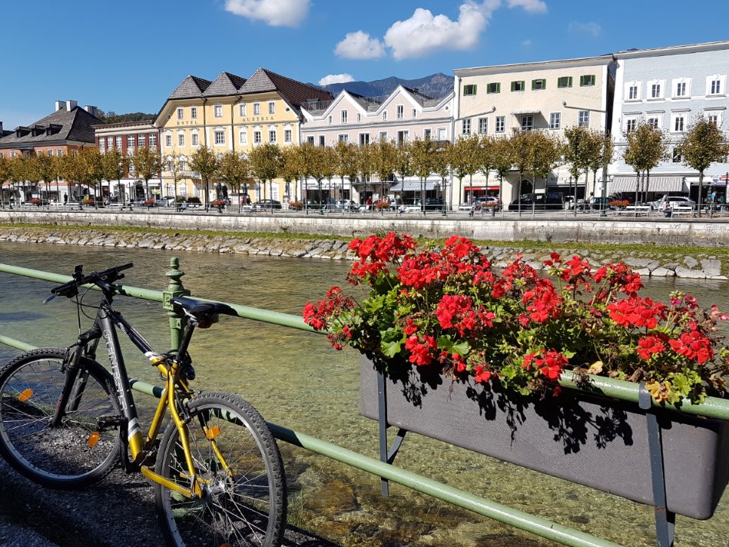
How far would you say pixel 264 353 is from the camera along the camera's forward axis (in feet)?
33.2

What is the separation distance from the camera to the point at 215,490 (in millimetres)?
2519

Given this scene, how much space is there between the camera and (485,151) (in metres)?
42.4

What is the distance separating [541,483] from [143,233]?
131 feet

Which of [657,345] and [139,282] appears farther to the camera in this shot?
[139,282]

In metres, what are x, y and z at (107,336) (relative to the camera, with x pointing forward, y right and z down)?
(3.05, -1.28, 0.32)

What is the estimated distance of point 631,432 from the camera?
80.8 inches

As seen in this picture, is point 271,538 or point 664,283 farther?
point 664,283

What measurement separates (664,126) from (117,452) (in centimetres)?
4979

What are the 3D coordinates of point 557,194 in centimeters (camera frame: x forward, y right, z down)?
(4330, 1386, -566)

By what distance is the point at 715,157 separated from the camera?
3448cm

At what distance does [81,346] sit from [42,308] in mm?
12622

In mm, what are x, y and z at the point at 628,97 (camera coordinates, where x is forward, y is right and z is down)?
(45622, 20032, -13306)

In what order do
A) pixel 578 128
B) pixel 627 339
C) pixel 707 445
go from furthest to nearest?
1. pixel 578 128
2. pixel 627 339
3. pixel 707 445

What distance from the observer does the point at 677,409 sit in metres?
1.82

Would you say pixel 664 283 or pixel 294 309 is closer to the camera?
pixel 294 309

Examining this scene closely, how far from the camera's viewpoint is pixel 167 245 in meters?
37.7

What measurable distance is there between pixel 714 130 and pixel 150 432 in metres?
38.7

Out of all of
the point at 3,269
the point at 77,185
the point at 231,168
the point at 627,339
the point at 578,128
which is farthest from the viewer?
the point at 77,185

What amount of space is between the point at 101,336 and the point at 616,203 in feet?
130

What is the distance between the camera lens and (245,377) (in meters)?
8.53

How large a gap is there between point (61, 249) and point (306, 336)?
31.0 metres

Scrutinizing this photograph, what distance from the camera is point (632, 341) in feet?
7.28
